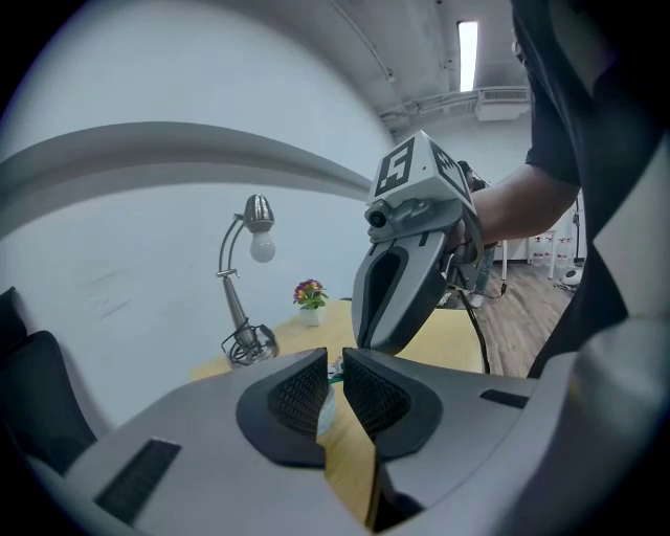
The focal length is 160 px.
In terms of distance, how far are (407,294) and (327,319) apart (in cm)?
48.3

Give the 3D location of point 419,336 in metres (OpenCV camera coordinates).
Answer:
(0.214, 0.171, 0.352)

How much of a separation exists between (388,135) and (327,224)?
308.3 cm

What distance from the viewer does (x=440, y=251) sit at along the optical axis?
98 mm

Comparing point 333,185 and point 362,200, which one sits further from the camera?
point 362,200

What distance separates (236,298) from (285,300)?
44.8 cm

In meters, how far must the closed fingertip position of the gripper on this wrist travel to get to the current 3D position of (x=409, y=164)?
0.152

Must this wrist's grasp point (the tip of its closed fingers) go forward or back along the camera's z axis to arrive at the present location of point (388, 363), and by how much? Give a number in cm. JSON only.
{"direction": "back", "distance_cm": 3.5}

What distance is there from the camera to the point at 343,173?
117.2 centimetres

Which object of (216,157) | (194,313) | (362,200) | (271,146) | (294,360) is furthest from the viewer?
(362,200)

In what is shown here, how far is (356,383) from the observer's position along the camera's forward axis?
0.265ft

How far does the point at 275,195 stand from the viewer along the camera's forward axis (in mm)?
774

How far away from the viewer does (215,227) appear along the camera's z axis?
21.10 inches

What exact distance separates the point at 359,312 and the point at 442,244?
3.31 inches

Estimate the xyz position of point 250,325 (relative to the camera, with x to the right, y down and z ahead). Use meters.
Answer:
(-0.374, 0.252, 0.638)

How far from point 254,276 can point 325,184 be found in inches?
34.05

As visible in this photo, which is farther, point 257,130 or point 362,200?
point 362,200

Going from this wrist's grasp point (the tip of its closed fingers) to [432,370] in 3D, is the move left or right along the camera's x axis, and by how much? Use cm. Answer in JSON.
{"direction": "right", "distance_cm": 3.8}

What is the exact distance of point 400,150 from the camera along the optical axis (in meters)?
0.127

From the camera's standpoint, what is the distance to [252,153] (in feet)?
2.042

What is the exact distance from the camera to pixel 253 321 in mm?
651

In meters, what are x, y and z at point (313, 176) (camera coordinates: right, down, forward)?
(-0.147, -0.657, 1.020)

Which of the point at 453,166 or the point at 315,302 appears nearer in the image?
the point at 453,166

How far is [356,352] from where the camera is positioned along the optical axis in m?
0.099

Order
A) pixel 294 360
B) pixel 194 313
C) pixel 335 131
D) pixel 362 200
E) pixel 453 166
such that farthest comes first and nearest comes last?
1. pixel 362 200
2. pixel 335 131
3. pixel 194 313
4. pixel 453 166
5. pixel 294 360

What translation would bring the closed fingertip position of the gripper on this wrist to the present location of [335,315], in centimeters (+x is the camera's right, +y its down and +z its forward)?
(-0.3, 11.9, 45.9)

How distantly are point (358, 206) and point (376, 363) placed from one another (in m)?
1.640
